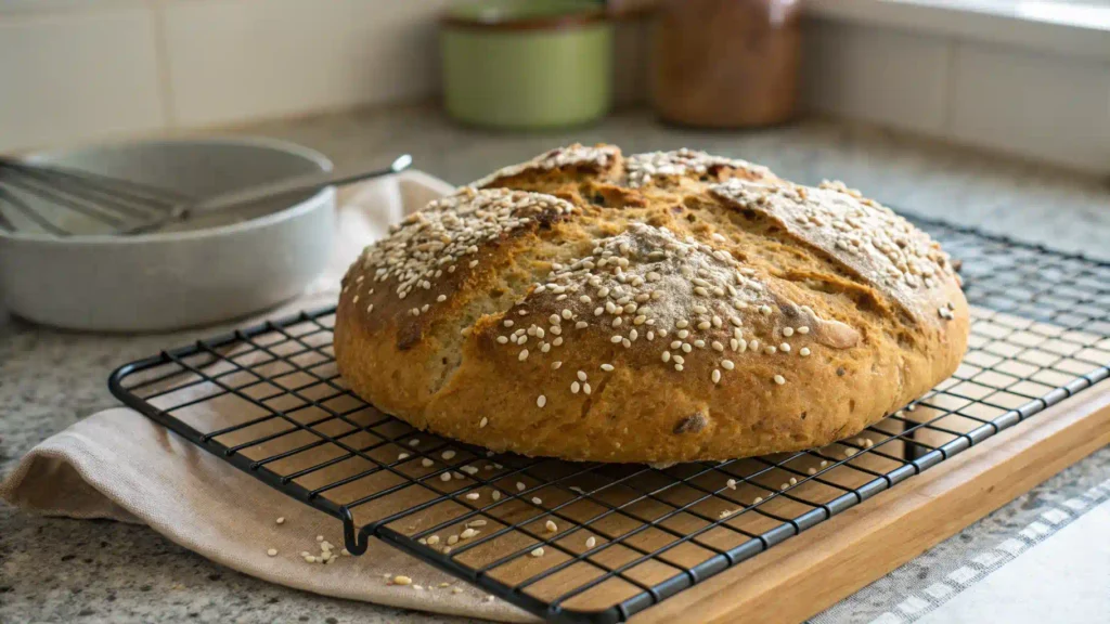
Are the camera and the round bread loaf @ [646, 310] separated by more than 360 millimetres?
Yes.

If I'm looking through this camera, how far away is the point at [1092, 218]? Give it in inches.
33.8

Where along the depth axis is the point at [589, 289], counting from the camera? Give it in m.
0.618

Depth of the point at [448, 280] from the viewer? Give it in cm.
63.8

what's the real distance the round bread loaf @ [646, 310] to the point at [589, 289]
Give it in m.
0.023

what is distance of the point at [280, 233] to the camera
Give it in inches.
28.9

